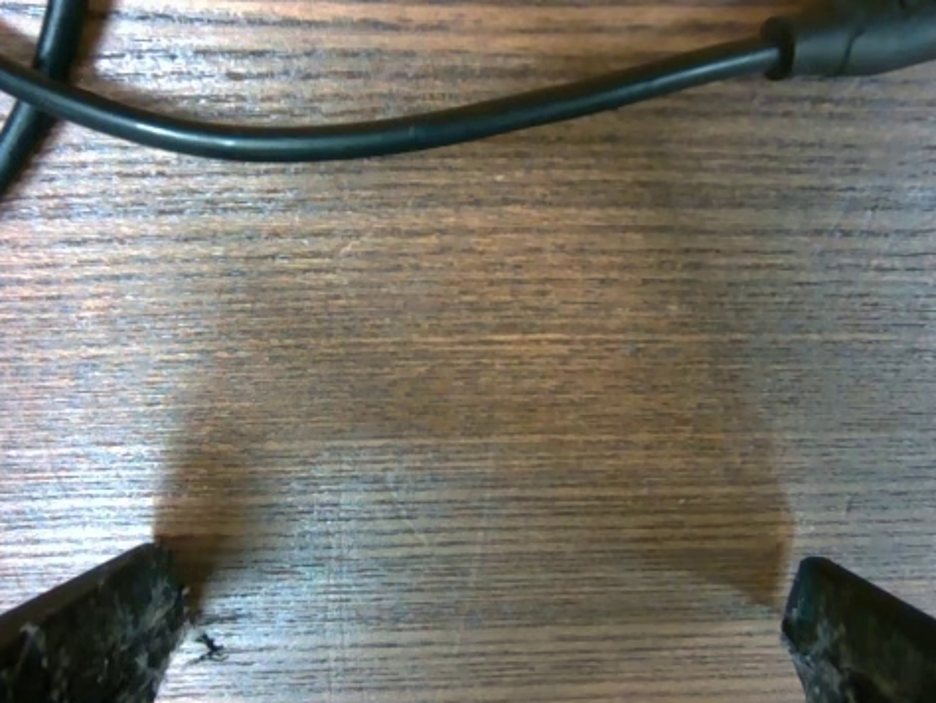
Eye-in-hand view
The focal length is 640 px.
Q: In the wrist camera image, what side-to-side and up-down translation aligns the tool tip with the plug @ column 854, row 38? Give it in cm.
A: right by 4 centimeters, up by 7 centimeters
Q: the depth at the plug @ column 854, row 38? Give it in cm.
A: approximately 7 centimeters
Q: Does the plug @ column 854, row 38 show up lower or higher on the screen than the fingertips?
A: higher
